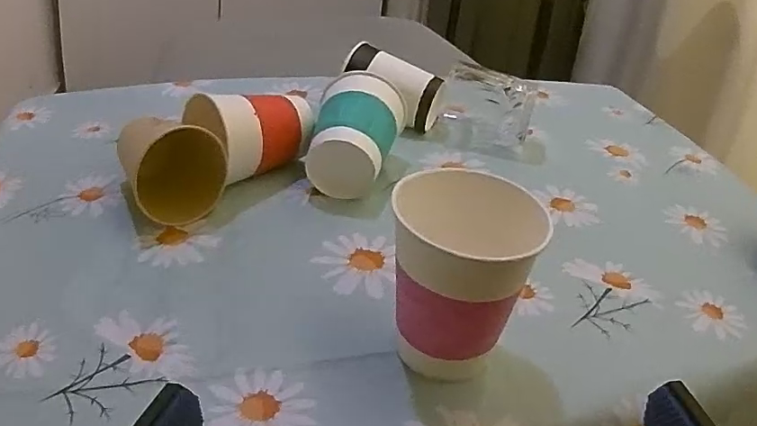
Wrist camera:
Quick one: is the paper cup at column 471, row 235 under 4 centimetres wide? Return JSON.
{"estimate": false}
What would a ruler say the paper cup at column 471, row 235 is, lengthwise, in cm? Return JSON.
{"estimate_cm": 10.4}
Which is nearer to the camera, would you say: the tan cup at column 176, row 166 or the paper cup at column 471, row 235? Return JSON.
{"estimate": "paper cup"}
